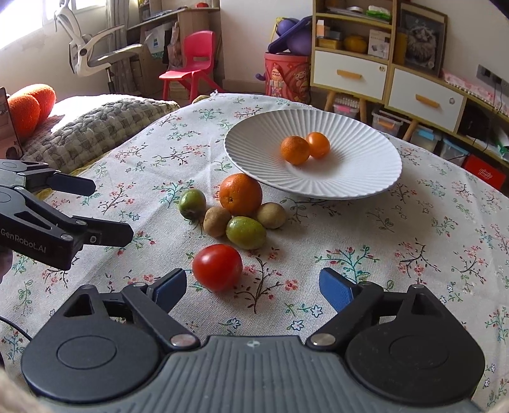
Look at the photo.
How about the red tomato near (218, 267), does it exceed 6 centimetres across?
nope
Estimate the distance between the camera and the white ribbed plate near (255, 143). (Unit: centimeters)
28.7 centimetres
how far between the red tomato near (218, 267) and the white ribbed plate near (255, 143)
(Unit: centimeters)
18.2 centimetres
